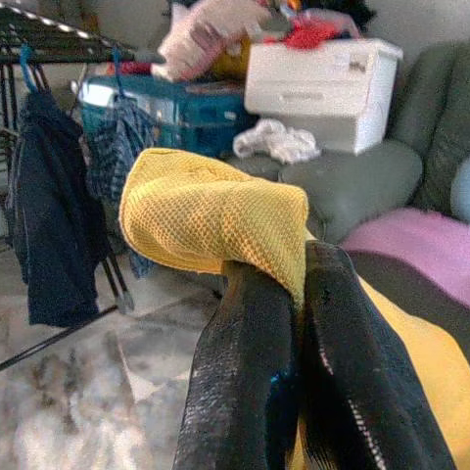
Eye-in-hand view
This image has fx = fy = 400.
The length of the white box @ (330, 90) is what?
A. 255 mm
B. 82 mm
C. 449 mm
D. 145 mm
C
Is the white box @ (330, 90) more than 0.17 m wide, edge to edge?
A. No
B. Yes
B
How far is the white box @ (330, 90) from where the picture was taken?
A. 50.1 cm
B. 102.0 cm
B
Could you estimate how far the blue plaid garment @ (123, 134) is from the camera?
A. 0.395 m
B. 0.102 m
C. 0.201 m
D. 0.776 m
D
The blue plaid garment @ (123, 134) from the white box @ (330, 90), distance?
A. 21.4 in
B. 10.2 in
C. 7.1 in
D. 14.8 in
A
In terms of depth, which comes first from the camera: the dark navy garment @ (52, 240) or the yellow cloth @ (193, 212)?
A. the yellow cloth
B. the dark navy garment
A
